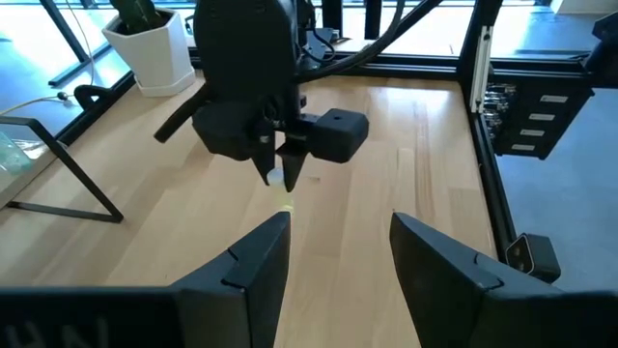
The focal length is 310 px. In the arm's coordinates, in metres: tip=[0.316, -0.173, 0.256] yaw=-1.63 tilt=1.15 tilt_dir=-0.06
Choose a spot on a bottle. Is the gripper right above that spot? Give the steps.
Bottle: pixel (281, 181)
Going straight down, the gripper lands: below the picture
Error right in the picture: about -0.045 m
Error up in the picture: about 0.191 m
Picture right, in the arm's axes = (cos(yaw), sin(yaw)) = (cos(-1.63), sin(-1.63)) = (-0.059, -0.998)
Picture up, in the arm's axes = (-sin(yaw), cos(yaw)) = (0.998, -0.059)
Move = error right * picture right + error up * picture up = -0.045 * (-0.059, -0.998) + 0.191 * (0.998, -0.059) = (0.193, 0.034) m
Goal = tip + move = (0.316, -0.173) + (0.193, 0.034) = (0.509, -0.139) m
Distance to move = sqrt(0.193^2 + 0.034^2) = 0.196 m
Lined up (within 0.02 m)? 0.196 >= 0.02, so no
